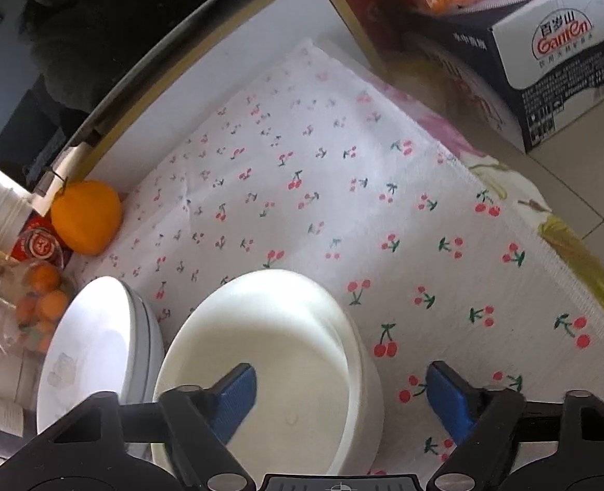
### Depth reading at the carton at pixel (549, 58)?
41.3cm

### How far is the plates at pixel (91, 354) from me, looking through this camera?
29.8cm

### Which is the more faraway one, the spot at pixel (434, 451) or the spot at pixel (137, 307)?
the spot at pixel (137, 307)

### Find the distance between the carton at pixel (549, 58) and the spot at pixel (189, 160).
49.2cm

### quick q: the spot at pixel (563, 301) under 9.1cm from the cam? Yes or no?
no

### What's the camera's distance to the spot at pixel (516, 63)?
41.3cm

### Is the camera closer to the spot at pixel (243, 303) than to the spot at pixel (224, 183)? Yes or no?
yes

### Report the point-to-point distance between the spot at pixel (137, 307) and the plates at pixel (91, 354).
10.1cm

